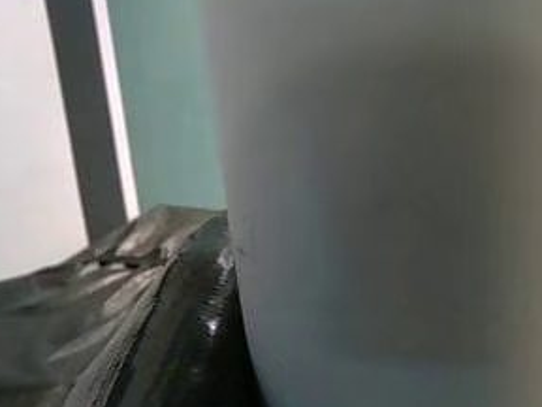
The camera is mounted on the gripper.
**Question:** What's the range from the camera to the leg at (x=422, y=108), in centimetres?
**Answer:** 5.2

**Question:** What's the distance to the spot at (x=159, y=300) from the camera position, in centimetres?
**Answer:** 6.8

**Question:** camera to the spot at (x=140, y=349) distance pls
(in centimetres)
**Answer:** 6.4

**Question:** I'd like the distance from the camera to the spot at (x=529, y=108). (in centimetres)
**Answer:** 5.2

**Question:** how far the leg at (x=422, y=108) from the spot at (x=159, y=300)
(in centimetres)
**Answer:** 3.0

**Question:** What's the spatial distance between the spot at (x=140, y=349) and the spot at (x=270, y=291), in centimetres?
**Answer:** 1.2

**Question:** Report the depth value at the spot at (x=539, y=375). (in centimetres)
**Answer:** 6.1

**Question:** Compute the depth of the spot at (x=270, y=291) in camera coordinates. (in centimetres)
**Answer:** 6.2

